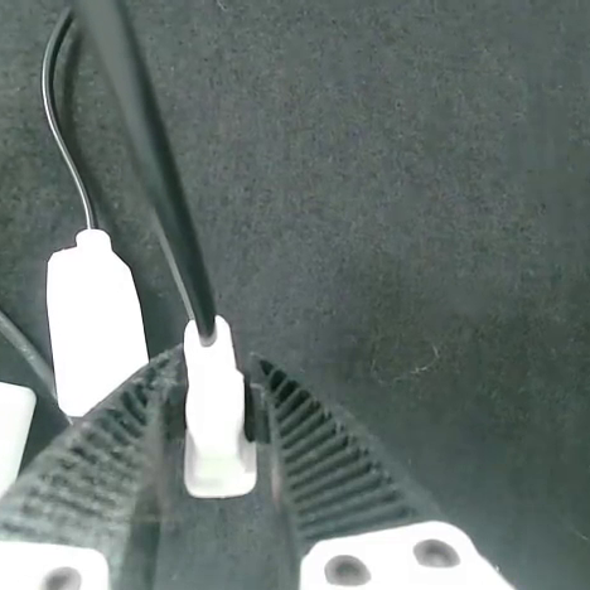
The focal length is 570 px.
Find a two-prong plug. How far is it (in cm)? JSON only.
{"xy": [213, 429], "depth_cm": 11.9}
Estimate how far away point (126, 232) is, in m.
0.19
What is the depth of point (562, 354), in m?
0.17
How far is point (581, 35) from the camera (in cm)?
19.2
